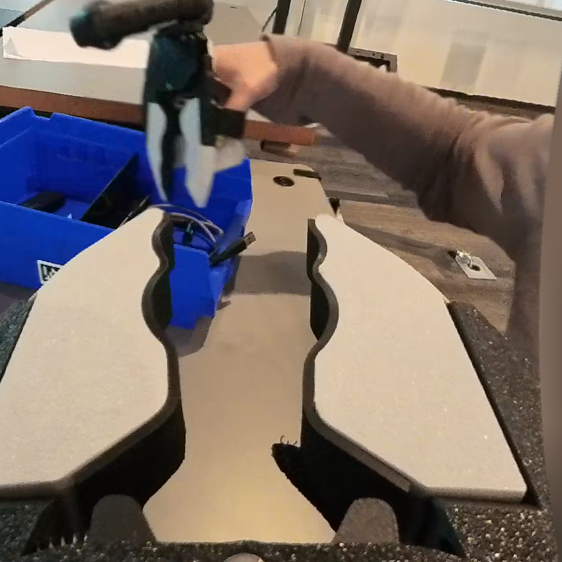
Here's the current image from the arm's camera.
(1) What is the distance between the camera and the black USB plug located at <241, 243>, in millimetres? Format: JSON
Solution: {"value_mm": 477}
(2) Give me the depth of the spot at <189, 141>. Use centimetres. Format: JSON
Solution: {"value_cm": 40.8}
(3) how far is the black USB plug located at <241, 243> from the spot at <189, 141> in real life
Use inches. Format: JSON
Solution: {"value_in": 4.6}
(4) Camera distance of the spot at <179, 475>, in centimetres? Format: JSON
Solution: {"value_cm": 35.2}
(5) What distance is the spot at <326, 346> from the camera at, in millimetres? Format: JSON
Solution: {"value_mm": 84}
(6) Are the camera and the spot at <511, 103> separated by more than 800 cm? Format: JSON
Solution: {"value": false}
